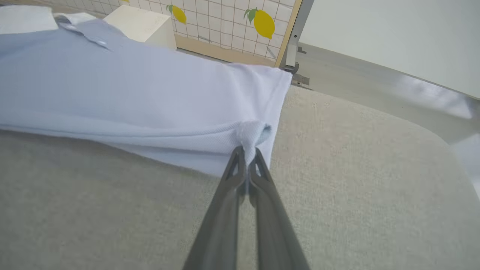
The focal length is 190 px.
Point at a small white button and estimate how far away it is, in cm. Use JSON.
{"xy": [101, 42], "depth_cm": 27.4}
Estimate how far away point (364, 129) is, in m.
0.261
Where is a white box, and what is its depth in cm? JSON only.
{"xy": [140, 24], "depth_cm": 67.9}
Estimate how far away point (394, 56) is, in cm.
78.1
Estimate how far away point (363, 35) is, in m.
0.750
